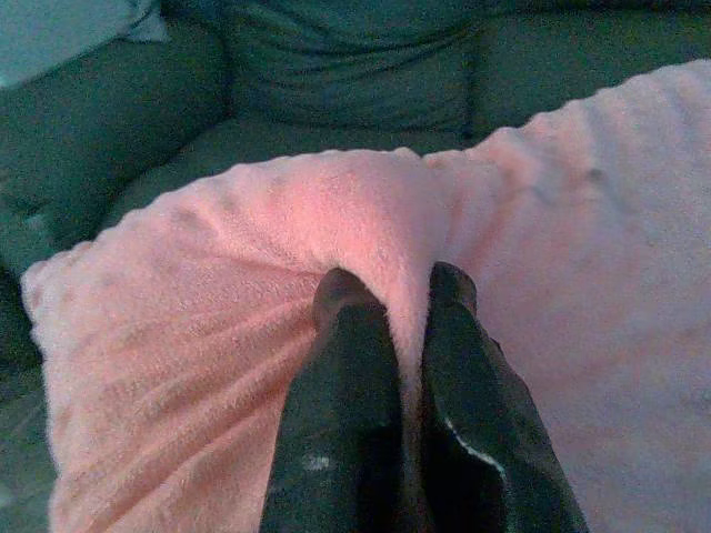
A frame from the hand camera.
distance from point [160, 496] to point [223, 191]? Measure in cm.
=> They're about 8.7 cm apart.
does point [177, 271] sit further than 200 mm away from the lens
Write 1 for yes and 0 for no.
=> 0
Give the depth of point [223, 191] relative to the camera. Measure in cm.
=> Its depth is about 14.0 cm.
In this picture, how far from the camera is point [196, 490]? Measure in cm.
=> About 8.5 cm.
